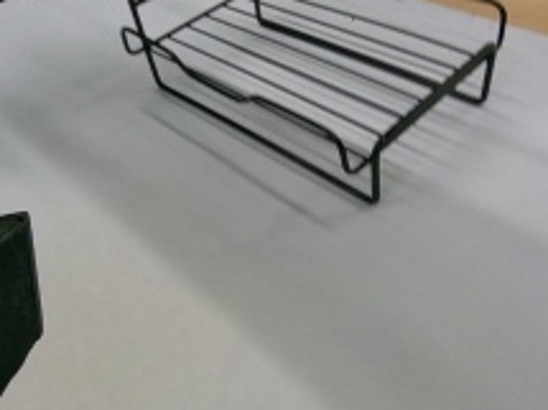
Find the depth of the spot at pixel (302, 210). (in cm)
29.9 cm

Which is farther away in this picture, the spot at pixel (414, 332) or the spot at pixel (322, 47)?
the spot at pixel (322, 47)

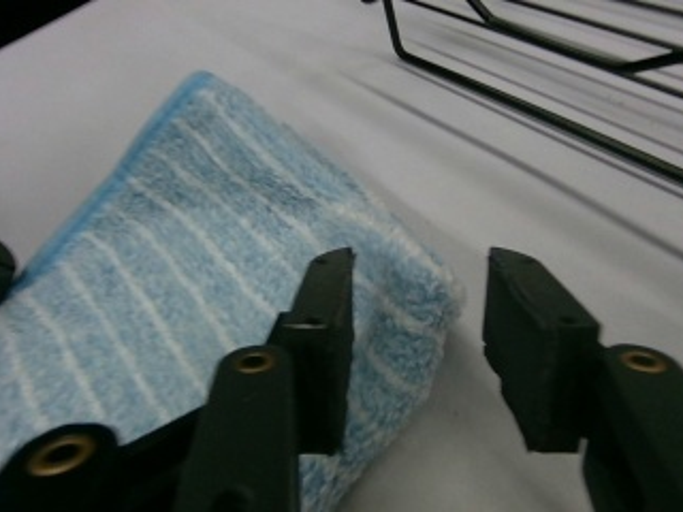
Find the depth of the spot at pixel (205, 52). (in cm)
29.1 cm

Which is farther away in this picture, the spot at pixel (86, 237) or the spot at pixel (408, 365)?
the spot at pixel (86, 237)

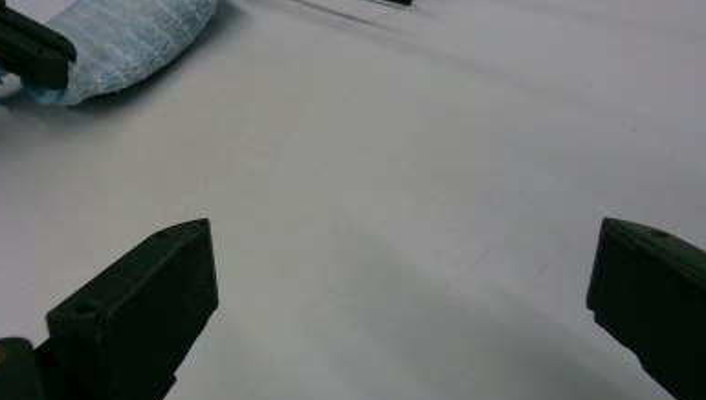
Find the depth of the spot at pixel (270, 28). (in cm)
27.9 cm

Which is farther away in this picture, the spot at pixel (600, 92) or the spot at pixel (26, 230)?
the spot at pixel (26, 230)

